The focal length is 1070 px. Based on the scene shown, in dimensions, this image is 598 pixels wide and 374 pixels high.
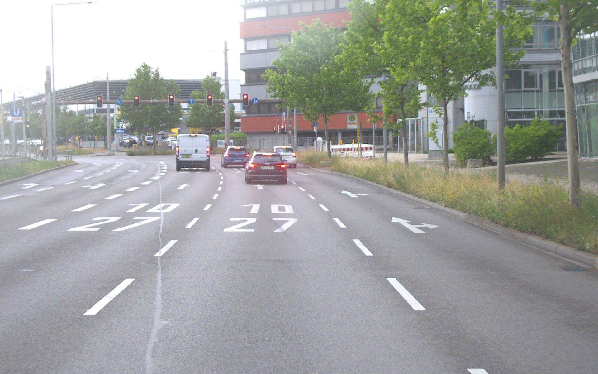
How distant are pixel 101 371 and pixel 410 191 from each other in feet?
99.9

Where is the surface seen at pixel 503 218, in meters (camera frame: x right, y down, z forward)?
(4.37, 0.73, 22.60)

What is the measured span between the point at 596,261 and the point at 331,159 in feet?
189

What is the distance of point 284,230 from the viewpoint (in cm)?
2169

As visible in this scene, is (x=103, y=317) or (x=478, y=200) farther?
(x=478, y=200)

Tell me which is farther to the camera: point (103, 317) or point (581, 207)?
point (581, 207)

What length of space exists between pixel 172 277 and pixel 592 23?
996cm

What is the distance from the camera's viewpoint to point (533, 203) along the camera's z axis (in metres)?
21.7

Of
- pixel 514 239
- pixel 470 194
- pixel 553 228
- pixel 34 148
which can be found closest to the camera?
pixel 553 228

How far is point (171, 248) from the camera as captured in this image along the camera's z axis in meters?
17.6

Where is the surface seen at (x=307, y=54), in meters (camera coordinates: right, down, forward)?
(0.72, -8.89, 74.11)

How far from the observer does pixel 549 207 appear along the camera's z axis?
20.9 meters

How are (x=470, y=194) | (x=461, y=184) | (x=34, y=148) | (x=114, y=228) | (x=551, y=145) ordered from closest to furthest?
(x=114, y=228), (x=470, y=194), (x=461, y=184), (x=551, y=145), (x=34, y=148)

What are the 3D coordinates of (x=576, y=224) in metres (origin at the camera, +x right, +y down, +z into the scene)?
(4.84, 0.72, 18.53)

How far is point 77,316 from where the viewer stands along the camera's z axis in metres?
10.6

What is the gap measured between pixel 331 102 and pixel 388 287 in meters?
59.5

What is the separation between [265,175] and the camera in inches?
1801

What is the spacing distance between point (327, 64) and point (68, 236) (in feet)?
184

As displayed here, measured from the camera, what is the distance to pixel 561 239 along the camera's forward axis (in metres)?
18.3

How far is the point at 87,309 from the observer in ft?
35.2

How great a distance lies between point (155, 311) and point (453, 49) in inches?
1011

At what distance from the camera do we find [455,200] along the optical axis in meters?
29.8

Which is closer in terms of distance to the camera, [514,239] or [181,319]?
[181,319]
